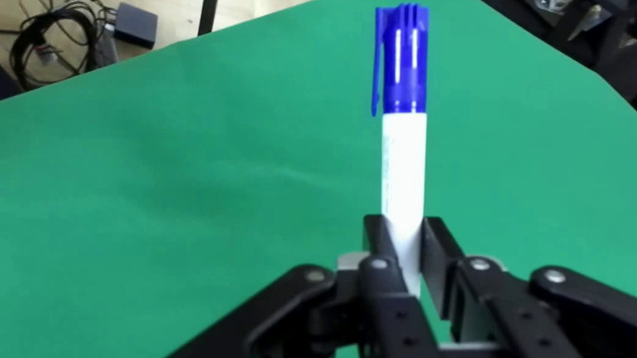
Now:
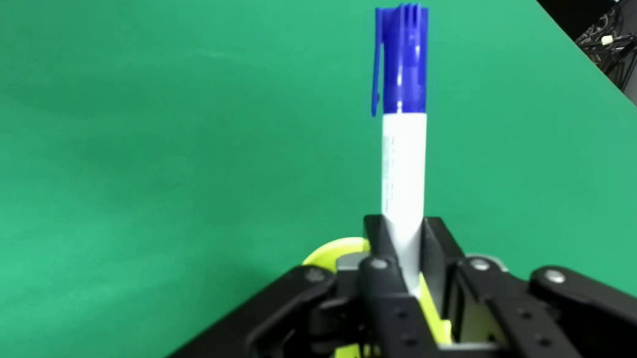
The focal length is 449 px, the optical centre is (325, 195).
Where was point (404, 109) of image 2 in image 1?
moved
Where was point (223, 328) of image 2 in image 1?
on the gripper
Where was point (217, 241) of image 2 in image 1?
out of view
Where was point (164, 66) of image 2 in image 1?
[246, 179]
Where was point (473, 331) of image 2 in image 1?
on the gripper
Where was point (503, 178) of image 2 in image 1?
hidden
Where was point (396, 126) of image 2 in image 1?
moved
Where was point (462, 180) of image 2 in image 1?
hidden
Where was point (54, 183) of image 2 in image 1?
[123, 275]
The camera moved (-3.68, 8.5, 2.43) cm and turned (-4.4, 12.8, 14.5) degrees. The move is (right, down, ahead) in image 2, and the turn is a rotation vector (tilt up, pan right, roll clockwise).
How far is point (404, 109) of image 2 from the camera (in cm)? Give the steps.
Match in image 1: it moved, so can't triangulate
Depth by eye ~ 16.0 cm
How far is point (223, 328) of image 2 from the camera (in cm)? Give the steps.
Match in image 1: it moves with the camera, so can't triangulate
Depth by eye ~ 9.9 cm
